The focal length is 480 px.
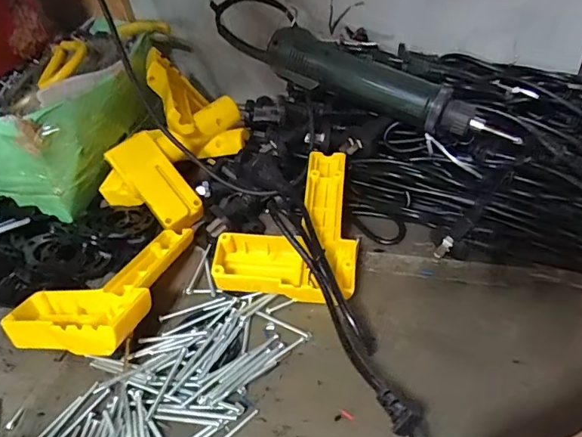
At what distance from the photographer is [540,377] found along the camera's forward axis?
1.058ft

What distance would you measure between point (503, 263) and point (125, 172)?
358 millimetres

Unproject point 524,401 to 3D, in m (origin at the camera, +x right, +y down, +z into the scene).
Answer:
(0.155, 0.121, 0.310)

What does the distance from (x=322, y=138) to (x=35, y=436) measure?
1.121ft

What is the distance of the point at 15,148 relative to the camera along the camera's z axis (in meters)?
0.466

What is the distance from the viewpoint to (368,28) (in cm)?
56.7

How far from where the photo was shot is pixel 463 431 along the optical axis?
11.74 inches

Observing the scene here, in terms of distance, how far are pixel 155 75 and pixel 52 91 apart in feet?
0.364

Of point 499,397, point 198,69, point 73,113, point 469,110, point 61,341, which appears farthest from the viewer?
point 198,69

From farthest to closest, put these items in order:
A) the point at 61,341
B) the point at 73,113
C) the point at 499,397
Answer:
the point at 73,113, the point at 61,341, the point at 499,397

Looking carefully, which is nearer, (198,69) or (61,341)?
(61,341)

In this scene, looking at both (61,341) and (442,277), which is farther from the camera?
(442,277)

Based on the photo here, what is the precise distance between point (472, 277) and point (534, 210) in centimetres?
9.3

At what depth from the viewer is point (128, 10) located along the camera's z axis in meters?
0.622

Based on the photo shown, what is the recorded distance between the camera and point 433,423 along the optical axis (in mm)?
306

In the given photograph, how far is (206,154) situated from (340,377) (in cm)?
29.4

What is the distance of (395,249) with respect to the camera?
429 mm

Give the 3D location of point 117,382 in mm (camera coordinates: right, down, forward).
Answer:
(-127, 120, 349)

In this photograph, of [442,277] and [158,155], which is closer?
[442,277]

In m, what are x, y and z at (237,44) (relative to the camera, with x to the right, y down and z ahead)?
(-0.055, -0.179, 0.500)

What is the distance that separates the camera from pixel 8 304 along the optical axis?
0.434 m

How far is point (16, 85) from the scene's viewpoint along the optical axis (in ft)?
1.815

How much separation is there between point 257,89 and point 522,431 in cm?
51.0
